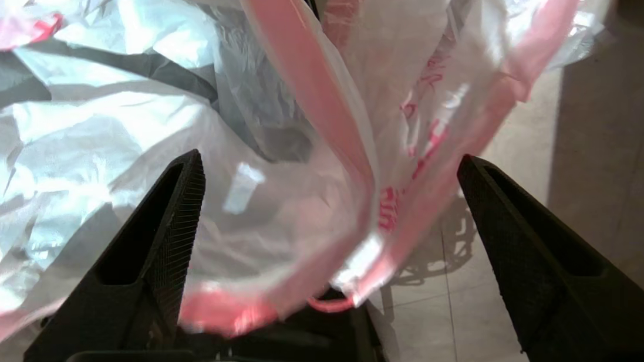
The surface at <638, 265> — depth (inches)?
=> 28.3
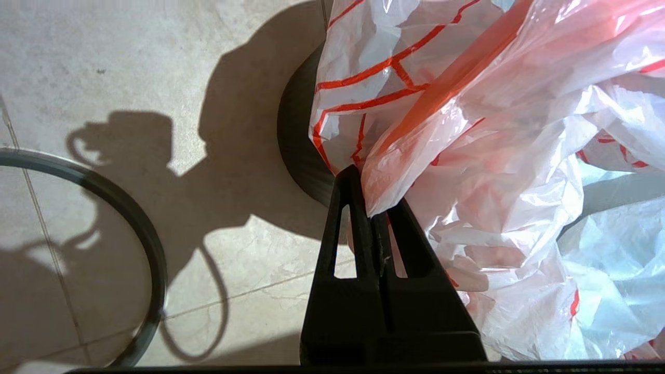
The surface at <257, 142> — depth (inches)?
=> 15.0
